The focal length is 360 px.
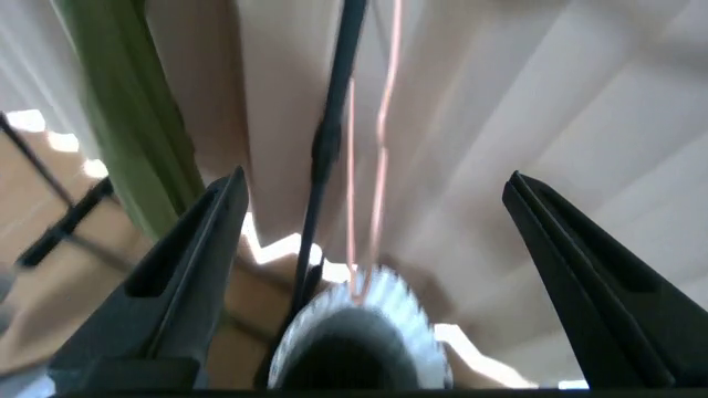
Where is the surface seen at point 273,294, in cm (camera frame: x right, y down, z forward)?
(-24.0, 28.6, 108.7)

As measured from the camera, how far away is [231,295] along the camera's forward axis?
3.497ft

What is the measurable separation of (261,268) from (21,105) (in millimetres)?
833

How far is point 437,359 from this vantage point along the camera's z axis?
72.6 cm

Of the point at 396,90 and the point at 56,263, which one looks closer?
the point at 396,90

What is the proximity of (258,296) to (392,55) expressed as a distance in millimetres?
828

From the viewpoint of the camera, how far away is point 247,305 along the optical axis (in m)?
1.059

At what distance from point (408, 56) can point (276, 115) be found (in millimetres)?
285

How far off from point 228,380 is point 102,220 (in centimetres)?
62.6

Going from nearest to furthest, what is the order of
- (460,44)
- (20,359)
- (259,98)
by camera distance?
(460,44) < (259,98) < (20,359)

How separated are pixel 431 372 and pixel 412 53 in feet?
2.026

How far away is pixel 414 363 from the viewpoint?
2.684 ft

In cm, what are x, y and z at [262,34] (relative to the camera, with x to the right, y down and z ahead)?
(-13.7, -25.2, 54.3)

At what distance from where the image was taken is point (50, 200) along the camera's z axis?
43.22 inches

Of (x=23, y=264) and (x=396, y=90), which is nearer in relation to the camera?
(x=396, y=90)

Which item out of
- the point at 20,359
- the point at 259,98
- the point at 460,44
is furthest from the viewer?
the point at 20,359

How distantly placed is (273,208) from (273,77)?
1.501 ft

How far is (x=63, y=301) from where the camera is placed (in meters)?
0.976

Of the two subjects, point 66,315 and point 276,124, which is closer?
point 276,124

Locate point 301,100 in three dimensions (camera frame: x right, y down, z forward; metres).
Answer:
(-0.091, -0.178, 0.636)

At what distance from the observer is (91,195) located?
1124 mm

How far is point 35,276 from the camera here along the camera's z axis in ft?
3.242

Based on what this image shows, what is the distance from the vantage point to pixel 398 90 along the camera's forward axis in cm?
55.5
